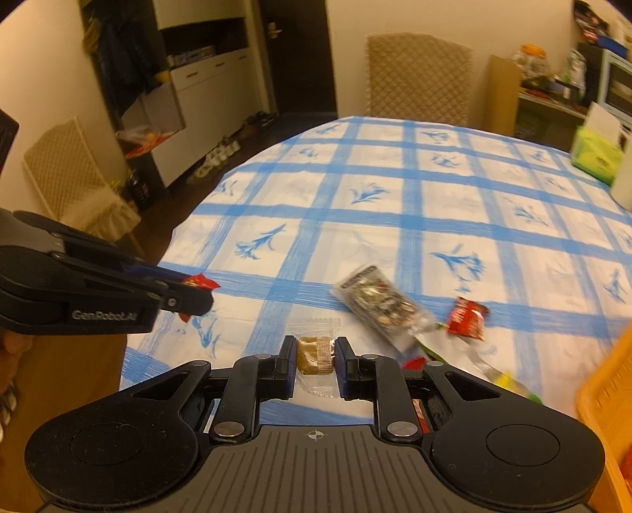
What depth would a depth sensor at the camera report for the spot at pixel <306, 258>, in metres?

0.303 m

Find the depth of the spot at pixel <320, 496>. In metres, please.

0.039 m

Depth reading at the spot at pixel <251, 171>, in metres?

0.457 m

Measure how far the spot at pixel <320, 496> and the spot at pixel <515, 396> are from each other. In metres, please.

0.057 m

